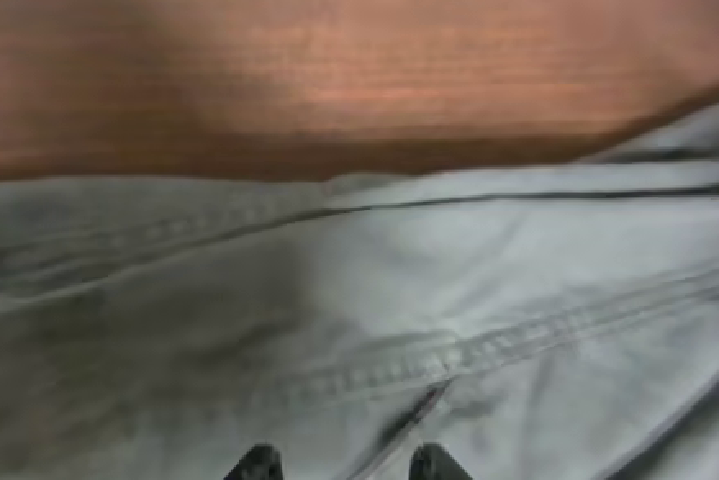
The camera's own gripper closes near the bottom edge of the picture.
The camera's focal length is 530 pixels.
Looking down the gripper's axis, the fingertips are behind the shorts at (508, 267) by twelve centimetres.
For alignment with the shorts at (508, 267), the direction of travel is right.
